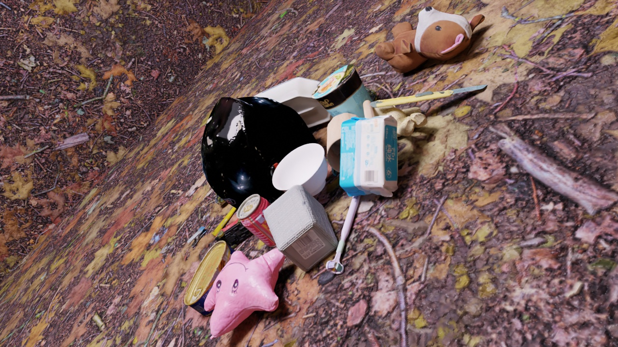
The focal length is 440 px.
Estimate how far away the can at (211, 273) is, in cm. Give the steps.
Opposite edges: (221, 240), (196, 310)
Physical size across the line of sight ≈ 15.0 cm
Apparent size = √((221 - 196)² + (310 - 240)²) = 74 px
Distance from the camera = focal length · physical size / apparent size = 440 · 15.0 / 74 = 89.2 cm
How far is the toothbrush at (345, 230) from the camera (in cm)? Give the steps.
Opposite edges: (353, 196), (335, 274)
Physical size across the line of sight ≈ 13.5 cm
Apparent size = √((353 - 335)² + (274 - 196)²) = 80 px
Distance from the camera = focal length · physical size / apparent size = 440 · 13.5 / 80 = 74.2 cm
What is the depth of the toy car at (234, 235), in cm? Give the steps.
Opposite edges: (215, 240), (240, 222)
Physical size across the line of sight ≈ 6.7 cm
Apparent size = √((240 - 215)² + (240 - 222)²) = 31 px
Distance from the camera = focal length · physical size / apparent size = 440 · 6.7 / 31 = 95.1 cm
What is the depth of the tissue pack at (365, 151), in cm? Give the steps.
Opposite edges: (365, 117), (365, 194)
Physical size across the line of sight ≈ 13.1 cm
Apparent size = 194 - 117 = 77 px
Distance from the camera = focal length · physical size / apparent size = 440 · 13.1 / 77 = 74.9 cm
